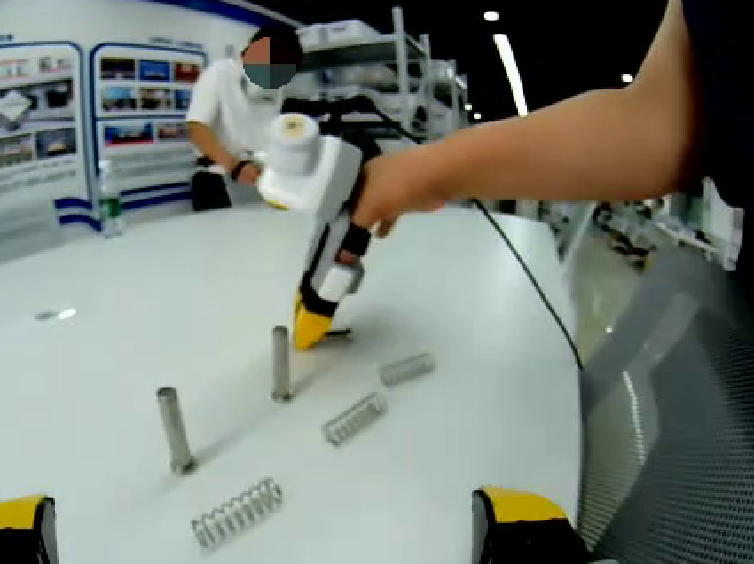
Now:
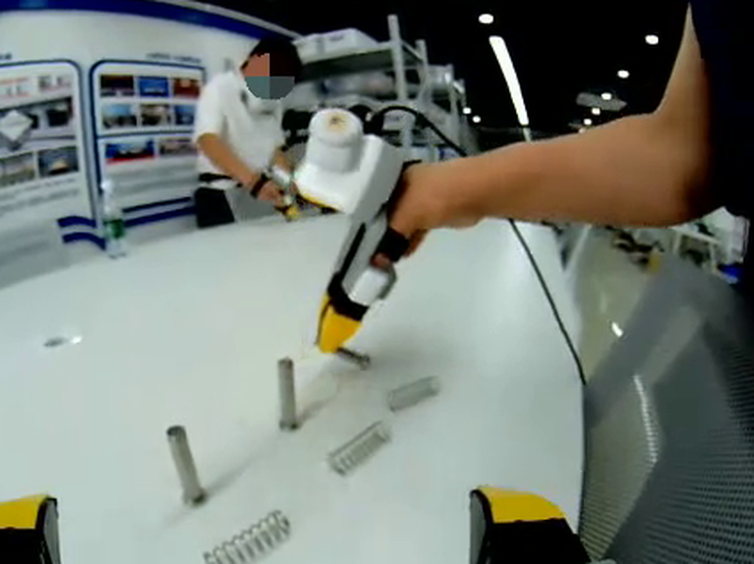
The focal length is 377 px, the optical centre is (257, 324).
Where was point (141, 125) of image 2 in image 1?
[140, 108]
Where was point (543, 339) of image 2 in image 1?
[537, 324]
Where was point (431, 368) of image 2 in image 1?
[425, 345]
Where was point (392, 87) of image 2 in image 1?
[394, 80]
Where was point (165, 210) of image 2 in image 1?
[163, 194]
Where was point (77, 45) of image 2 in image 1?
[79, 27]
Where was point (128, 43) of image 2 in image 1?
[130, 27]
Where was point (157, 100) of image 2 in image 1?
[157, 84]
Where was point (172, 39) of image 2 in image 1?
[175, 24]
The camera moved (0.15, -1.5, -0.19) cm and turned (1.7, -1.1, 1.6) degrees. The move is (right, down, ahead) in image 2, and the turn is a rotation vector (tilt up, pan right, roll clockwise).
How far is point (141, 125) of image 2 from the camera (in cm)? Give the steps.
Match in image 1: (140, 108)
Lens distortion: too large to triangulate
Depth ~ 209.6 cm
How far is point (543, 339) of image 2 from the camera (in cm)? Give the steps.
Match in image 1: (537, 324)
Lens distortion: too large to triangulate
Depth ~ 36.0 cm
